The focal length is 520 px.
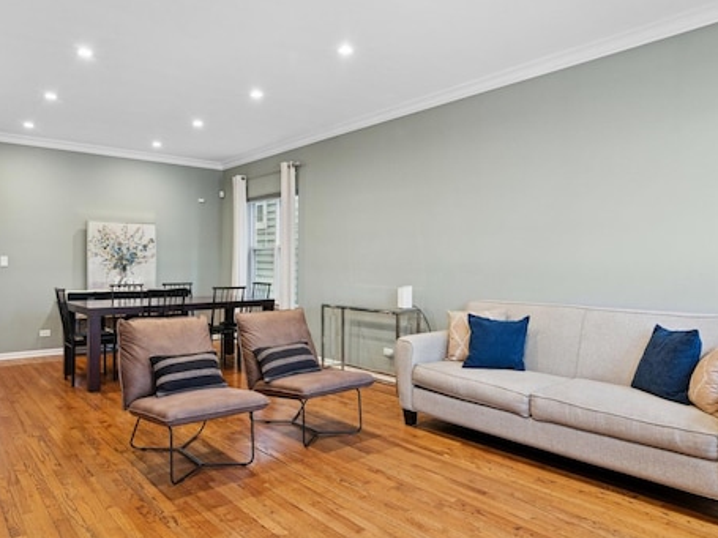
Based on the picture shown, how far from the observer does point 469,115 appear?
15.7 ft

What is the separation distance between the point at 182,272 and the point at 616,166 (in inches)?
235

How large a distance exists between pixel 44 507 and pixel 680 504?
130 inches

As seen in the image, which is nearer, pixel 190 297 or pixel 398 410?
pixel 398 410

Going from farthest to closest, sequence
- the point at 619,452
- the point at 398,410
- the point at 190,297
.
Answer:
1. the point at 190,297
2. the point at 398,410
3. the point at 619,452

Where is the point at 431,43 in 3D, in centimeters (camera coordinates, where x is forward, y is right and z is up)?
(385, 51, 163)

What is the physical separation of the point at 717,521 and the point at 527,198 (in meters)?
2.48

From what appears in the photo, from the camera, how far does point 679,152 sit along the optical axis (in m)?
3.63

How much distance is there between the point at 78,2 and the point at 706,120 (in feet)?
13.0

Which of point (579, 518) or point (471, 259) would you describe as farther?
point (471, 259)

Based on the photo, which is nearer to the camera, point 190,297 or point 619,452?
point 619,452

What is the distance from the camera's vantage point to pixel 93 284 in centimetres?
676

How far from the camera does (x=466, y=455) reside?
3.52 m

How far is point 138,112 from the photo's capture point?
537cm

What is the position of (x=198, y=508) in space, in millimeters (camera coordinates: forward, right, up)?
(2596, -821, -1217)

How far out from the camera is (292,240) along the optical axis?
21.6 feet

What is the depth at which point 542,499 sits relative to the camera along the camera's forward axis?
2.90 metres

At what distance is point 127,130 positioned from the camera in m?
6.05

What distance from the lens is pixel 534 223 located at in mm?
4349

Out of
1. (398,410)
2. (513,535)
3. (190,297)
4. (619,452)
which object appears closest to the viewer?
(513,535)

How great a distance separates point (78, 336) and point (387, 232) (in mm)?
3390

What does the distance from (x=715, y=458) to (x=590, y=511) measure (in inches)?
25.0

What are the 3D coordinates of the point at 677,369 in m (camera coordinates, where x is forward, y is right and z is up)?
(3.13, 1.78, -0.57)
